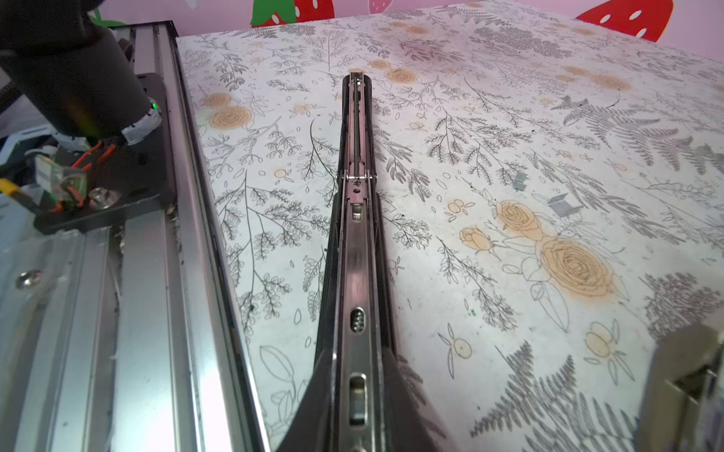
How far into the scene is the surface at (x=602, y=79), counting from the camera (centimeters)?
about 32.6 cm
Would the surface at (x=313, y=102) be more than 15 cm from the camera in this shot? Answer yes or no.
yes
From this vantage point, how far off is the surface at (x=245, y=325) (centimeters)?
about 12.6 cm
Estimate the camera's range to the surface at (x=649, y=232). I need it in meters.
about 0.169 m
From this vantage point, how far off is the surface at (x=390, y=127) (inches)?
about 9.4 in
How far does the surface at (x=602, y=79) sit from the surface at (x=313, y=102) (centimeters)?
about 37.0 cm
